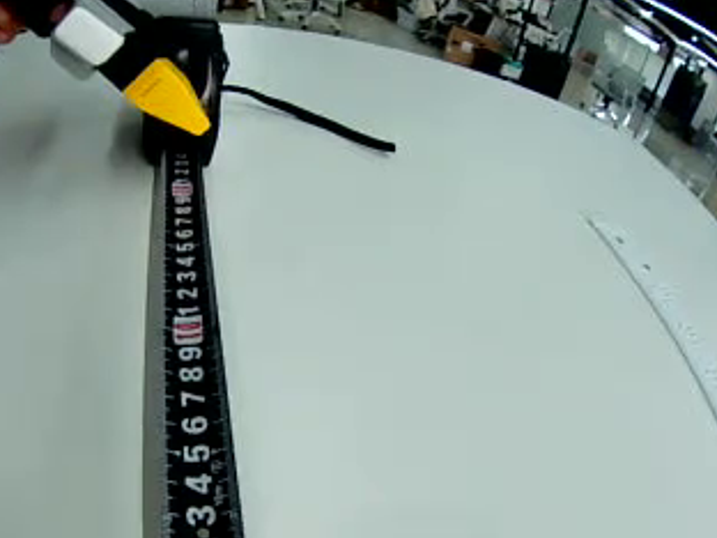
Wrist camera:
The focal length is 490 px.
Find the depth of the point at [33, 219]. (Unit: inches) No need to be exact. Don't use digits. Eight inches
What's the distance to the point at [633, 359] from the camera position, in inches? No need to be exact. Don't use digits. Eleven inches
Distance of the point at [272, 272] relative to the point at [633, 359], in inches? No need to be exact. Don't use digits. Nine inches
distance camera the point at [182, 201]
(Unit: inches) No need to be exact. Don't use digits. Nine inches
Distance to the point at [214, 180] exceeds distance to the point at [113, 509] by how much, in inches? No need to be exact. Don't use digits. Six inches
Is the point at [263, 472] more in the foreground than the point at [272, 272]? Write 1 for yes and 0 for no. 1
